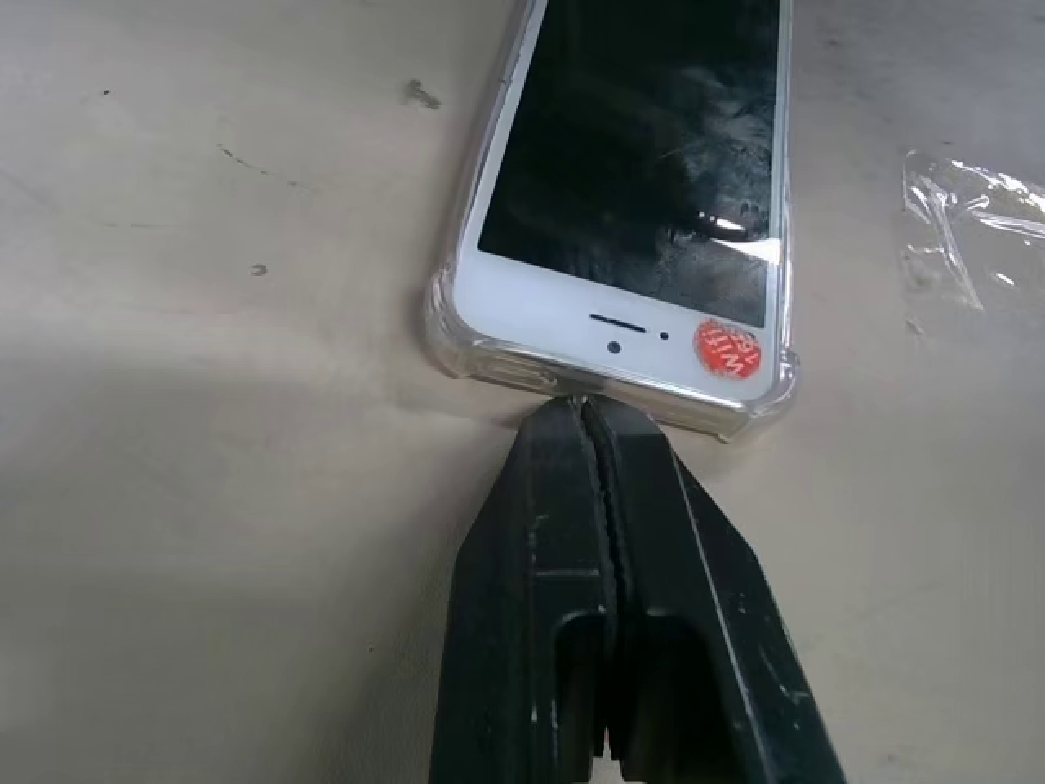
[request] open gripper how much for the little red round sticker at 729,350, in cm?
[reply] 1.2 centimeters
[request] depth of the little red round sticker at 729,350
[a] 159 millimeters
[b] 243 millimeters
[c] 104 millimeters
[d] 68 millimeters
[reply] [c] 104 millimeters
